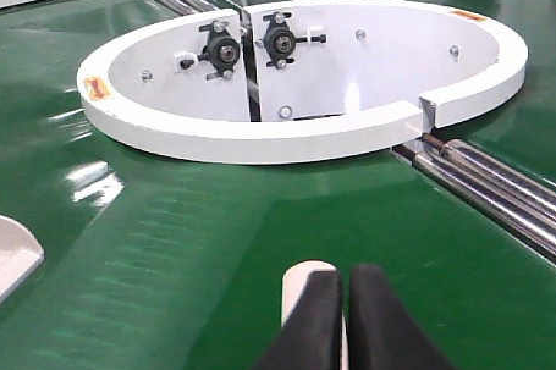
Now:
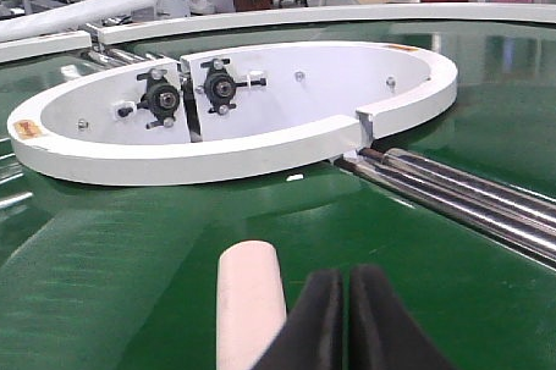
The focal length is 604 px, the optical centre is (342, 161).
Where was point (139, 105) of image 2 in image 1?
[201, 57]
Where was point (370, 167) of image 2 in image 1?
[430, 160]
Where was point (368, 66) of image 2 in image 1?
[432, 31]
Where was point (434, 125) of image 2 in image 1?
[498, 112]
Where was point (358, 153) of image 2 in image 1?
[418, 139]
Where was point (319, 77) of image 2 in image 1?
[380, 37]
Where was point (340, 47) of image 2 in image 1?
[404, 7]
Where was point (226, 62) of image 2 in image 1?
[287, 16]
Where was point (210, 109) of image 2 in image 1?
[269, 62]
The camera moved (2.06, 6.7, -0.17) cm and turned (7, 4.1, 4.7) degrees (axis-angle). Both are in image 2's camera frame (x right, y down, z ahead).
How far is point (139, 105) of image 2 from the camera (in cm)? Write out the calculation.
Same point in image 1: (201, 57)
Lens distortion: small
Corrected for the turn = (201, 57) rotated by (-7, -4.1, -4.7) degrees = (151, 144)
Shift in y = 144 − 105 = 39 px
Pixels from centre = 144 − 161 = -17 px
Depth = (focal length × move down − pixels from centre × move ahead) ÷ shift = (604 × 6.7 − (-17) × (-0.17)) ÷ 39 = (4046.8 − 2.89) ÷ 39 = 4043.91 ÷ 39 = 103.7 cm
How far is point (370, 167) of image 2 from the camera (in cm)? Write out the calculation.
Same point in image 1: (430, 160)
Lens distortion: small
Corrected for the turn = (430, 160) rotated by (-7, -4.1, -4.7) degrees = (389, 228)
Shift in y = 228 − 167 = 61 px
Pixels from centre = 228 − 161 = 67 px
Depth = (focal length × move down − pixels from centre × move ahead) ÷ shift = (604 × 6.7 − 67 × (-0.17)) ÷ 61 = (4046.8 − (-11.39)) ÷ 61 = 4058.19 ÷ 61 = 66.5 cm
